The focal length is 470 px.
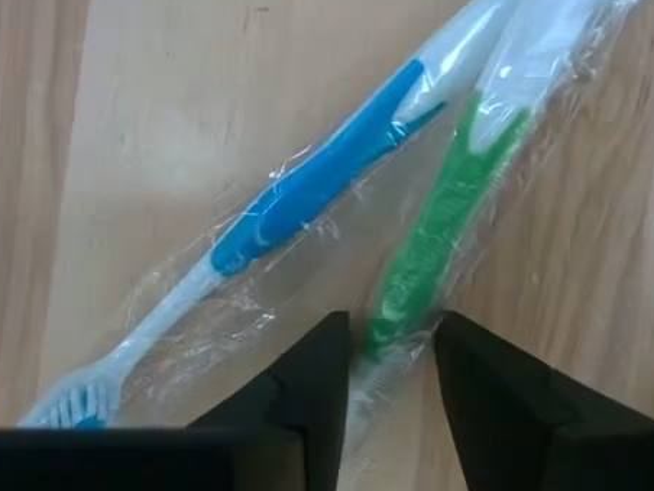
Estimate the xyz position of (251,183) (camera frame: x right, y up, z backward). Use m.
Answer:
(-0.016, 0.013, -0.102)

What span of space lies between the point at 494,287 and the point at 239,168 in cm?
6.2

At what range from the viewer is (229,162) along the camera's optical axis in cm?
10.2

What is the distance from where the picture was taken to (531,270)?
10.3 cm

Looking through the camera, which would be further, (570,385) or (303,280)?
(303,280)

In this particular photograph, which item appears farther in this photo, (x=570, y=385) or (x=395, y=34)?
(x=395, y=34)

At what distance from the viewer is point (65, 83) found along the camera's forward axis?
0.101 metres

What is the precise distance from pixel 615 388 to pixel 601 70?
2.87 inches

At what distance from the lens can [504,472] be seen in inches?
2.70

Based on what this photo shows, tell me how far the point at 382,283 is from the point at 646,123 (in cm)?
6.9

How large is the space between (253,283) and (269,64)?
4.7 centimetres

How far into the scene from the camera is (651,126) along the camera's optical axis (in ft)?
0.328

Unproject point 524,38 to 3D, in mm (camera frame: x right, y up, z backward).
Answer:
(42, 44, -97)

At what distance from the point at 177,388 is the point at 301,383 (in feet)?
0.162

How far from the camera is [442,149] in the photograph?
10.1 cm

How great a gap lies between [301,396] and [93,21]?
89 mm

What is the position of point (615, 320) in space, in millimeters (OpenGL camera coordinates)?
(67, -17, -104)

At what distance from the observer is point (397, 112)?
98 mm

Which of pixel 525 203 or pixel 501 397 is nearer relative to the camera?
pixel 501 397

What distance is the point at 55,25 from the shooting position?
100mm

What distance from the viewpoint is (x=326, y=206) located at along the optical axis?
4.01 inches
